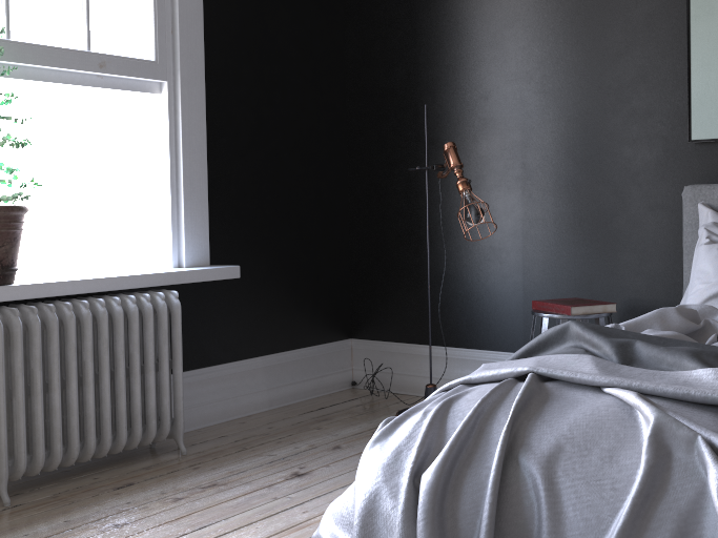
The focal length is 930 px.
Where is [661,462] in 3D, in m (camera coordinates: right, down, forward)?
(0.74, 0.47, 2.28)

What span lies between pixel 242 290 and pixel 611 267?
2133 mm

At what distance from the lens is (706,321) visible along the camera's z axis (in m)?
3.45

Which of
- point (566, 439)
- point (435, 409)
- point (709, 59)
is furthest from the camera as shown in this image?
point (709, 59)

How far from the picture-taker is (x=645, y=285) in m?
5.05

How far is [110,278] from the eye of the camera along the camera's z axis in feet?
14.6

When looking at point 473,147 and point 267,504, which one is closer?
point 267,504

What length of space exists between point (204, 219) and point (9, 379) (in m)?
1.45

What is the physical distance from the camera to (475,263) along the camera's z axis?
571 cm

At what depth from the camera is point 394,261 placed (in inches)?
240

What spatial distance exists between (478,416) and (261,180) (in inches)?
128

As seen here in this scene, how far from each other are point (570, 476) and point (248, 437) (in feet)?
9.44

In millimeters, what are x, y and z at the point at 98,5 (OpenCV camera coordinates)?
(-1285, -1299, 4588)

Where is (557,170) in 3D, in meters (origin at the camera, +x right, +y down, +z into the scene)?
(1.14, -0.57, 5.33)

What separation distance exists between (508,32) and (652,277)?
65.9 inches

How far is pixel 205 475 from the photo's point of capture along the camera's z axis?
4326mm

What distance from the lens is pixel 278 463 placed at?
4.49 meters

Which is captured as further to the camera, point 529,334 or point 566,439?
point 529,334

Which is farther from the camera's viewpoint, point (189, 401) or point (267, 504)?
point (189, 401)

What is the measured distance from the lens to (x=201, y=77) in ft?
16.6

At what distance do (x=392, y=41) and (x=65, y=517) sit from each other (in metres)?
3.58

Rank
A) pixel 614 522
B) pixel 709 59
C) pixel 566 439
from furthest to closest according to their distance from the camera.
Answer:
pixel 709 59
pixel 566 439
pixel 614 522

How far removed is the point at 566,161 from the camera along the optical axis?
208 inches
